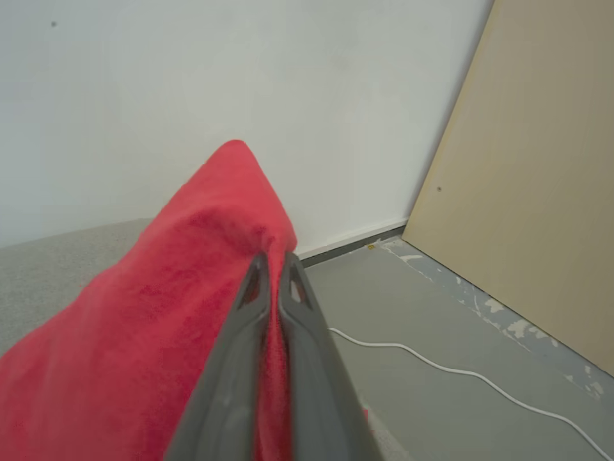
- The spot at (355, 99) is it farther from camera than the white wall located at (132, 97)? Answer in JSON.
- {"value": true}
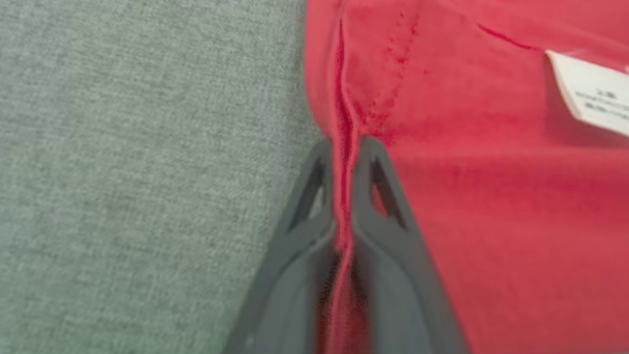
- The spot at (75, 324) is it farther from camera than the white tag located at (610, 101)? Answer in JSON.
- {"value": false}
